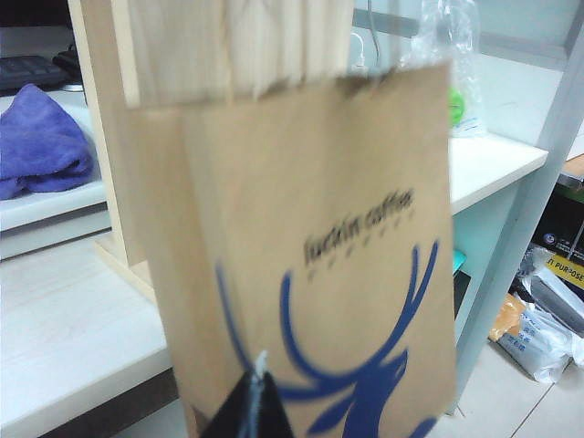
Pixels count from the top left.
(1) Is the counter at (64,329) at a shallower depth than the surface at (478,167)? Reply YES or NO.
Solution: YES
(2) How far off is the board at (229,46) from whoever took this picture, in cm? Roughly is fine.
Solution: 26 centimetres
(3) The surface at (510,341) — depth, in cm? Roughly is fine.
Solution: 129 centimetres
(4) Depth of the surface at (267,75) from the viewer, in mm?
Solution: 295 millimetres
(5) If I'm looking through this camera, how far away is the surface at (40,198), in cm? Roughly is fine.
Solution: 35 centimetres
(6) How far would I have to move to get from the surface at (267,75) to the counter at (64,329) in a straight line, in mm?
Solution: 235 millimetres
